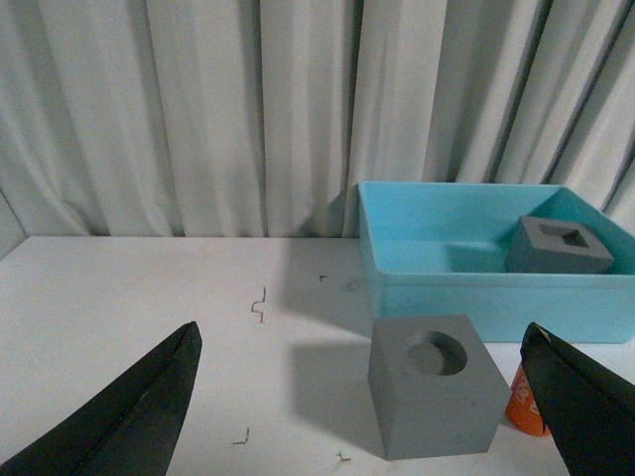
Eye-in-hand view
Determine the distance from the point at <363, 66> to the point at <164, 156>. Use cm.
Roughly 30.7cm

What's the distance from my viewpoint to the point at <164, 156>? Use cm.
Roughly 57.5cm

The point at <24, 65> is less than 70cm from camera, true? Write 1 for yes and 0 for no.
1

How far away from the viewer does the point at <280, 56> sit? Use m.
Roughly 0.485m

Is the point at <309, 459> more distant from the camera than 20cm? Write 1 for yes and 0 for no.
1

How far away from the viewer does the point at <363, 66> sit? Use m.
Roughly 0.496m

